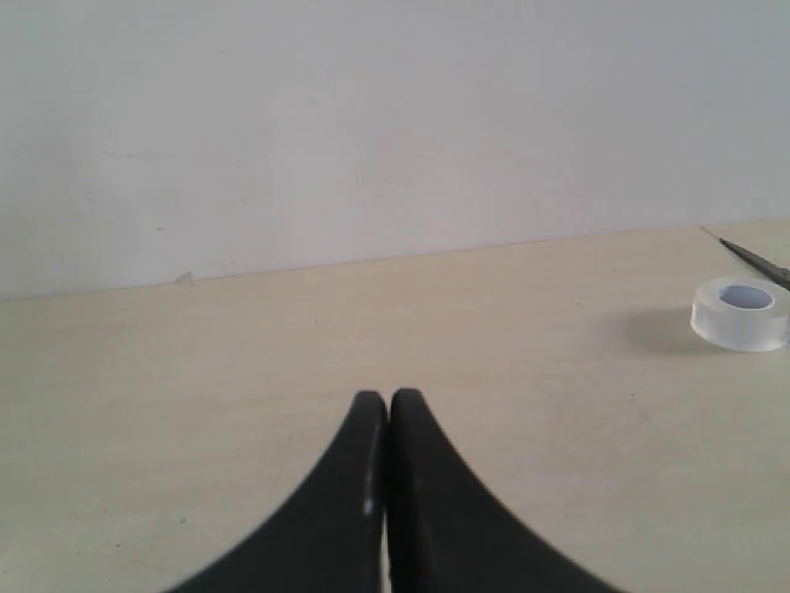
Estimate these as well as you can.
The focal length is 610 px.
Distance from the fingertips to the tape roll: 42 centimeters.
